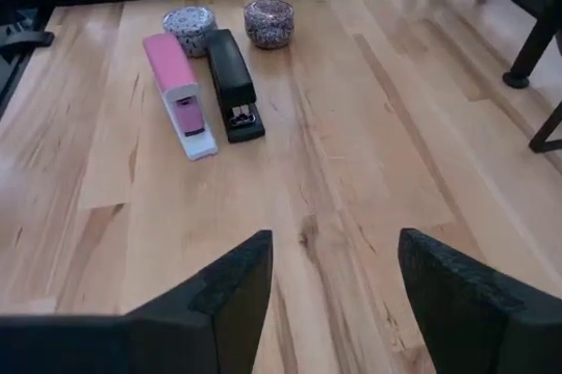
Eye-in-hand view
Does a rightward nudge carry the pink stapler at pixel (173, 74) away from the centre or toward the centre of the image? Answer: toward the centre
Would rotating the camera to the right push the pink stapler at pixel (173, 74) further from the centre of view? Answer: yes
